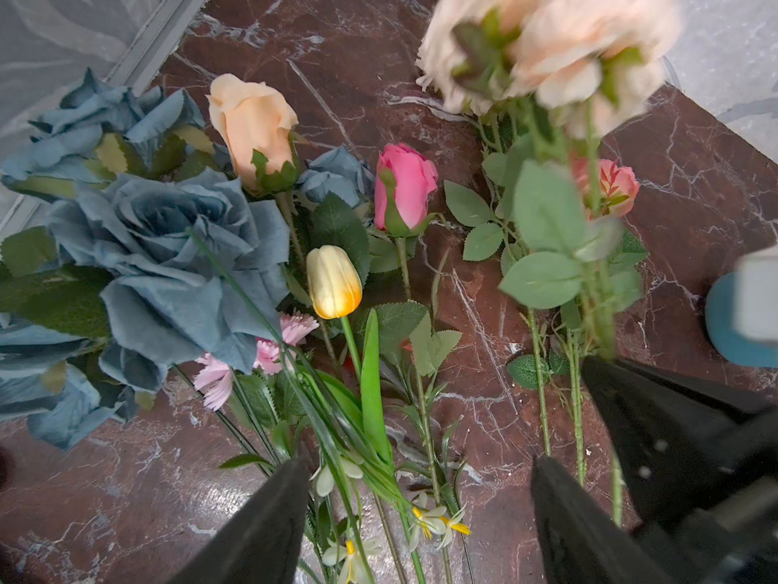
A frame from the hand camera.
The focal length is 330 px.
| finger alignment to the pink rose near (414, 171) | 0 centimetres left, then 6 centimetres up |
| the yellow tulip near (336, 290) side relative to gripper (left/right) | Left |
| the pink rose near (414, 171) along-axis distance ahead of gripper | 17 centimetres |
